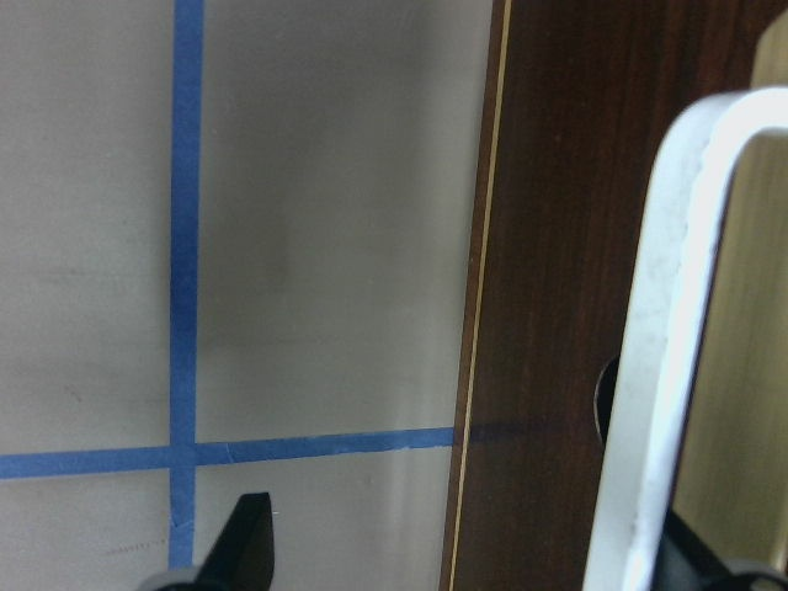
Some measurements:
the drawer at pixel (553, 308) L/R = right
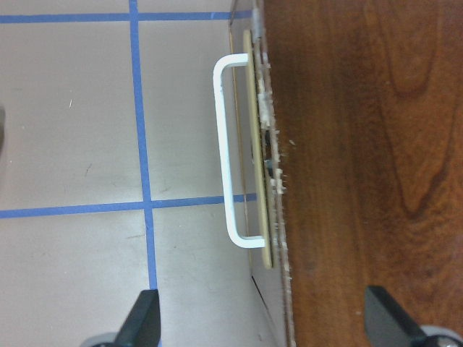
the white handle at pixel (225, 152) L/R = left
